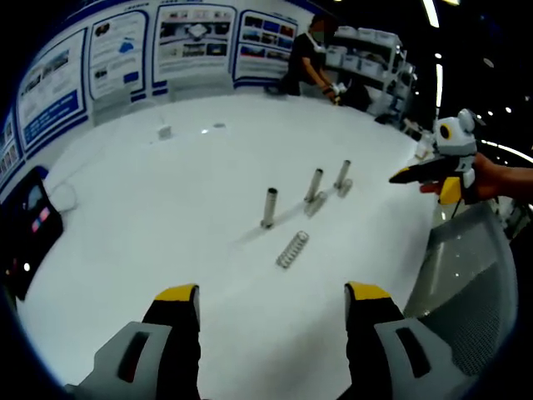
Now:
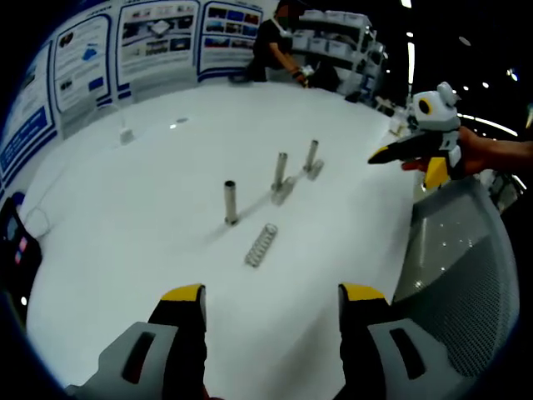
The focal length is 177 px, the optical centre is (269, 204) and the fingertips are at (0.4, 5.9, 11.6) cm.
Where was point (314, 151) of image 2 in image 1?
[346, 170]
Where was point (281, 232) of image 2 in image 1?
[311, 240]
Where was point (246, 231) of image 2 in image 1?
[279, 235]
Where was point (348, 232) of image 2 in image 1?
[369, 246]
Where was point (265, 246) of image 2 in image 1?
[296, 251]
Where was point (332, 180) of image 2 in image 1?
[360, 199]
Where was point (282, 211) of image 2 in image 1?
[313, 221]
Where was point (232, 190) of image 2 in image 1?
[274, 197]
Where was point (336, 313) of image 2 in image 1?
[343, 313]
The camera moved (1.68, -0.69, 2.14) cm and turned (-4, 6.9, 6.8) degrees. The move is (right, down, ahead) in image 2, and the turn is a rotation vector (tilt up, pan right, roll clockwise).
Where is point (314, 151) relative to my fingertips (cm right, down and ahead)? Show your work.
Same point in image 1: (346, 170)
Lens distortion: small
Without the rotation = (346, 170) rotated by (4, -6.9, -6.8) degrees = (318, 151)
Disparity in x = 318 - 314 = 4 px, too small to triangulate
Depth ≈ 27.7 cm
Right of the camera ≈ 7.5 cm
Down from the camera ≈ -8.7 cm
From the fingertips = (right, down, depth) - fingertips = (7.5, -8.7, 27.7) - (0.4, 5.9, 11.6) = (7.1, -14.6, 16.1) cm
Would the fingertips close on that exact spot? no
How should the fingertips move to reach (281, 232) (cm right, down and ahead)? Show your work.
Same point in image 1: (311, 240)
Lens distortion: too large to triangulate
Depth ≈ 20.8 cm
Right of the camera = (x - centre x) × depth / focal length = (281 - 269) × 20.8 / 177 = 1.4 cm
Down from the camera = (y - centre y) × depth / focal length = (232 - 204) × 20.8 / 177 = 3.3 cm
From the fingertips = (right, down, depth) - fingertips = (1.4, 3.3, 20.8) - (0.4, 5.9, 11.6) = (1.0, -2.6, 9.2) cm
Would the fingertips close on that exact spot? no
